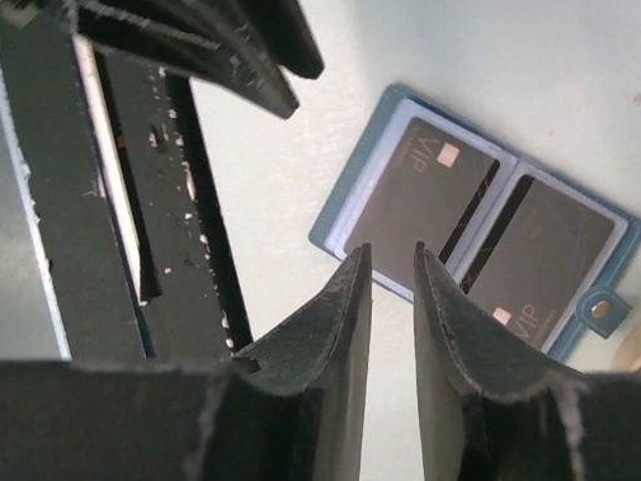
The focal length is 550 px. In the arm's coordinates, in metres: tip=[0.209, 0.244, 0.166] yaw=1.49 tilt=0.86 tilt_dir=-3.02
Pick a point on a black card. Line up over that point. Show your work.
Black card: pixel (430, 187)
Going straight down, the gripper lands at: (456, 214)
Offset right in the image: about -0.014 m
Offset up in the image: about 0.014 m
Image right, in the arm's axes = (cos(yaw), sin(yaw)) = (cos(1.49), sin(1.49)) = (0.081, 0.997)
Image up, in the arm's axes = (-sin(yaw), cos(yaw)) = (-0.997, 0.081)
Move = offset right * image right + offset up * image up = -0.014 * (0.081, 0.997) + 0.014 * (-0.997, 0.081) = (-0.015, -0.013) m
New position = tip + move = (0.209, 0.244) + (-0.015, -0.013) = (0.194, 0.231) m
Distance to move = sqrt((-0.015)^2 + (-0.013)^2) = 0.01985 m
Lined up already (within 0.02 m)? 0.01985 < 0.02, so yes
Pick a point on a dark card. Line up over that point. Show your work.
Dark card: pixel (547, 237)
Going straight down, the gripper lands at: (456, 214)
Offset right in the image: about 0.047 m
Offset up in the image: about -0.012 m
Image right, in the arm's axes = (cos(yaw), sin(yaw)) = (cos(1.49), sin(1.49)) = (0.081, 0.997)
Image up, in the arm's axes = (-sin(yaw), cos(yaw)) = (-0.997, 0.081)
Move = offset right * image right + offset up * image up = 0.047 * (0.081, 0.997) + (-0.012) * (-0.997, 0.081) = (0.016, 0.046) m
New position = tip + move = (0.209, 0.244) + (0.016, 0.046) = (0.225, 0.290) m
Distance to move = sqrt(0.016^2 + 0.046^2) = 0.049 m
Lined up already (within 0.02 m)? 0.049 >= 0.02, so no
